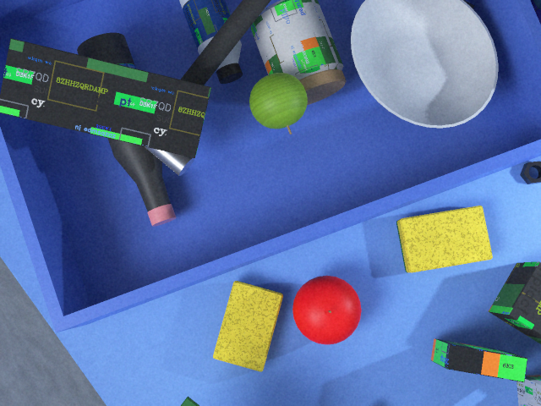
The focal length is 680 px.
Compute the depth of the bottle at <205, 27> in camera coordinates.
The distance from the camera to the bottle at <205, 27> is 81.0 centimeters.
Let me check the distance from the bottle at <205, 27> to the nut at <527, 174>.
The bottle at <205, 27> and the nut at <527, 174> sit about 42.7 centimeters from each other.
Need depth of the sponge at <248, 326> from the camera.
Seen from the camera, the sponge at <248, 326> lies at a depth of 80.0 centimeters.
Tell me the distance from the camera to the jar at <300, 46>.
From where the picture was taken, the jar at <300, 46> is about 77.1 centimeters away.
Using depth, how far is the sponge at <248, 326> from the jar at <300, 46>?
Between the sponge at <248, 326> and the jar at <300, 46>, the distance is 32.8 centimeters.
